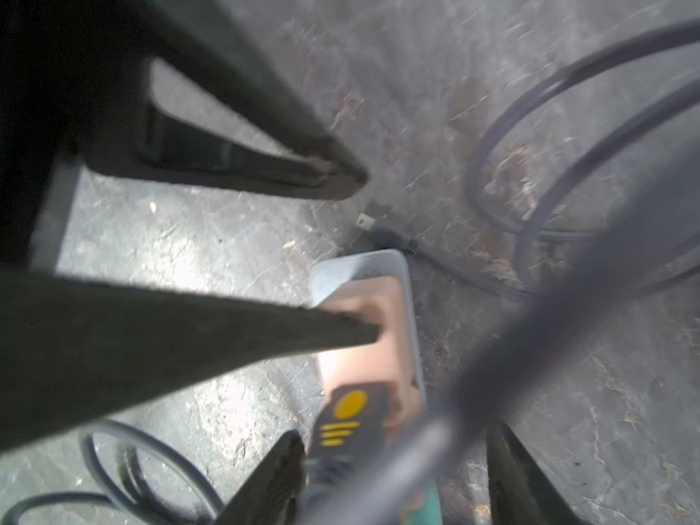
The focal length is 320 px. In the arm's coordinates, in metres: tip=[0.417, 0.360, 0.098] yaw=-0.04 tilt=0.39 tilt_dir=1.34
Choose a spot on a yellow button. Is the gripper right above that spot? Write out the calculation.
Yellow button: pixel (353, 401)
Going straight down, the gripper lands at: (380, 362)
Gap right in the picture ≈ -0.011 m
Gap up in the picture ≈ 0.017 m, after correcting for the viewing angle (in raw pixels, the point is below the landing spot)
Picture right, in the arm's axes = (cos(yaw), sin(yaw)) = (cos(-0.04), sin(-0.04)) = (0.999, -0.040)
Picture up, in the arm's axes = (-sin(yaw), cos(yaw)) = (0.040, 0.999)
Move = gap right * picture right + gap up * picture up = -0.011 * (0.999, -0.040) + 0.017 * (0.040, 0.999) = (-0.010, 0.017) m
Target = tip + move = (0.417, 0.360) + (-0.010, 0.017) = (0.407, 0.377) m
Distance to move = sqrt((-0.010)^2 + 0.017^2) = 0.01972 m
Lined up (within 0.02 m)? 0.01972 < 0.02, so yes
